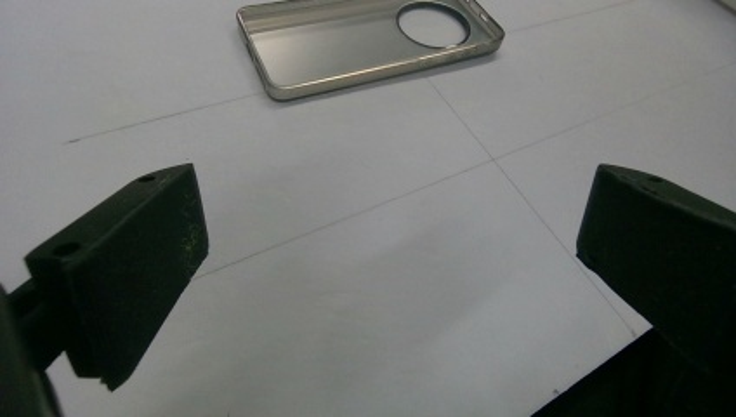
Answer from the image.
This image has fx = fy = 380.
Which of the two, point (311, 292) or point (540, 124), is further from the camera?
Point (540, 124).
Tell me how far into the scene the phone case at (365, 39) sits, measured from the camera. Use cm. No need to be exact.
Approx. 25 cm.
how far away is point (374, 73) from the camera in this shot
Use cm. No need to be exact.
Approx. 23 cm.
